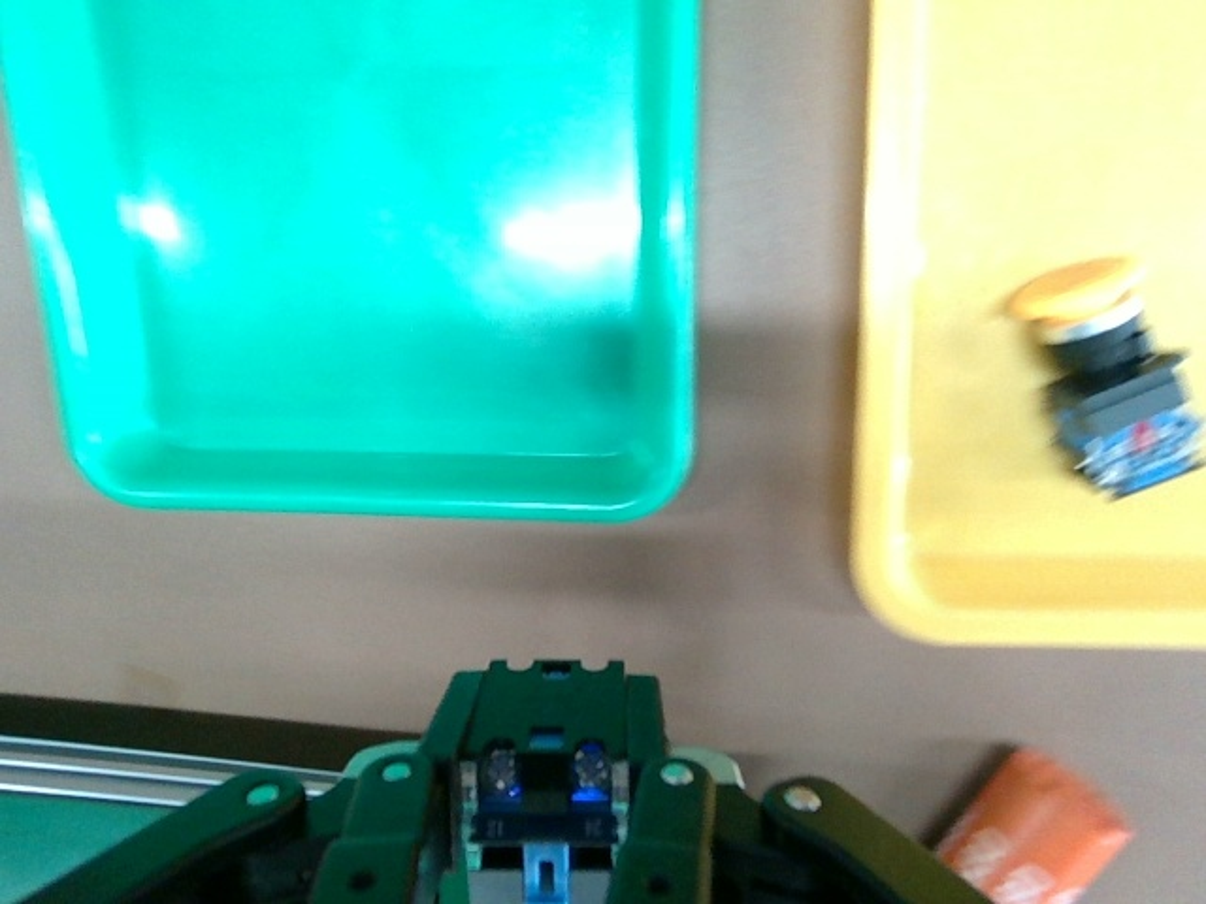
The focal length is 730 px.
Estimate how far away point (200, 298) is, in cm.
29.9
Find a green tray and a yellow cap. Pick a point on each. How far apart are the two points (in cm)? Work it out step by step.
Green tray: at (366, 245), depth ≈ 28.8 cm
Yellow cap: at (1075, 292), depth ≈ 24.2 cm
Difference in the image plane ≈ 25.4 cm
Depth difference = 28.8 - 24.2 = 4.6 cm
Distance = √(difference in the image plane² + depth difference²) = √(25.4² + 4.6²) = 25.8 cm
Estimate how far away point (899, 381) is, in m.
0.257
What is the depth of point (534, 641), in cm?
32.0
